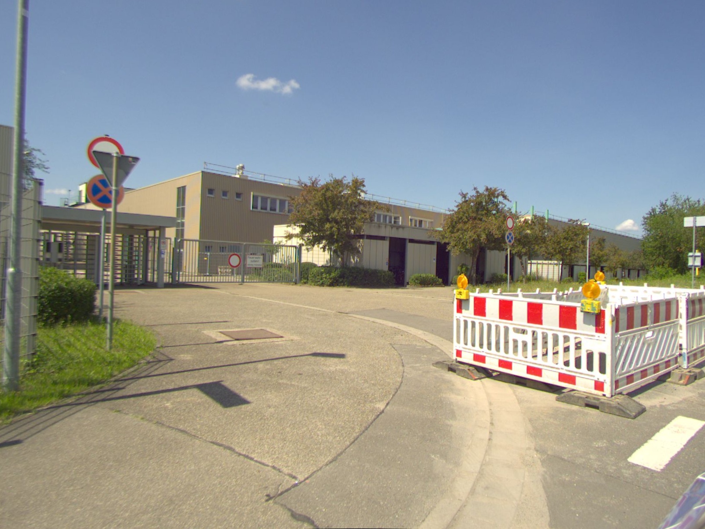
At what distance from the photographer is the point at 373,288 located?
21385 mm

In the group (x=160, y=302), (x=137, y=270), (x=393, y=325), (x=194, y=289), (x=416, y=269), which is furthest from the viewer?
(x=416, y=269)

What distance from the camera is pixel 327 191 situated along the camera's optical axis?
21855 mm

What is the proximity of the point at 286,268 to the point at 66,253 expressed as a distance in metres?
10.6

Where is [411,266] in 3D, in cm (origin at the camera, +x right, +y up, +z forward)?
(379, -13, 2792)

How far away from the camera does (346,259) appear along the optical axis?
1024 inches

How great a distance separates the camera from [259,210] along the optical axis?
42926 millimetres

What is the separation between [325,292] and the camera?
17.9m

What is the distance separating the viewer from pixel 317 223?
78.9ft

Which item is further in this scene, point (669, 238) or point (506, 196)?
point (669, 238)

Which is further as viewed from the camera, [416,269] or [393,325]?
[416,269]

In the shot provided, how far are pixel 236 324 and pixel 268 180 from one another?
36.5 meters

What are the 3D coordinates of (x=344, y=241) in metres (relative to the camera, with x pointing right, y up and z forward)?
(-0.42, 1.16, 22.82)

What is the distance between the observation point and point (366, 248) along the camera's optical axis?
2510cm

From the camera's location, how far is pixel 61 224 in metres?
17.3

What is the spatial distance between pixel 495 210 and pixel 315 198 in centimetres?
1005

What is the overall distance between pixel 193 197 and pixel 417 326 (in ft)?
114

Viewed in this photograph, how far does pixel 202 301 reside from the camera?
1301cm

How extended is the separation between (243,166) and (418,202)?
2594 centimetres

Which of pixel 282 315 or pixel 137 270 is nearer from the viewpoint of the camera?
pixel 282 315

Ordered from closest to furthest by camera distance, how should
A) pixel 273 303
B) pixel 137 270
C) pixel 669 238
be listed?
pixel 273 303 → pixel 137 270 → pixel 669 238

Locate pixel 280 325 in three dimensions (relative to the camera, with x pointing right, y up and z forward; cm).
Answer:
(-146, -120, 892)

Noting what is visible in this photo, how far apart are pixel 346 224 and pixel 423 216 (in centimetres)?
3886
